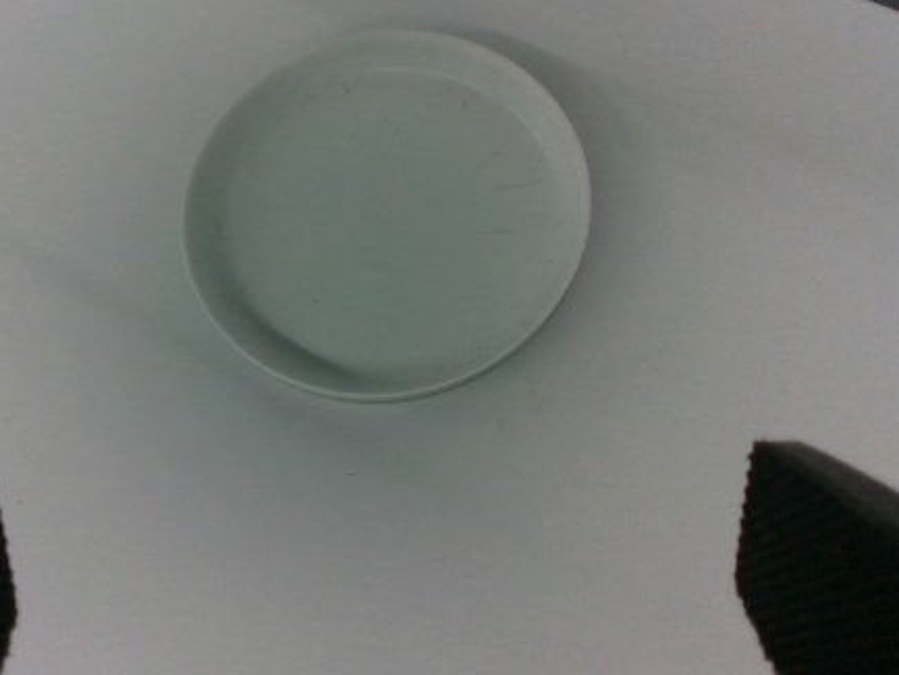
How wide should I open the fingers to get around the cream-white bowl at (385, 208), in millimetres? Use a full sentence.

The cream-white bowl at (385, 208) is approximately 188 mm in width.

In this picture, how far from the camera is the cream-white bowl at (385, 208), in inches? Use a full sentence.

The range from the camera to the cream-white bowl at (385, 208) is 17.4 in.

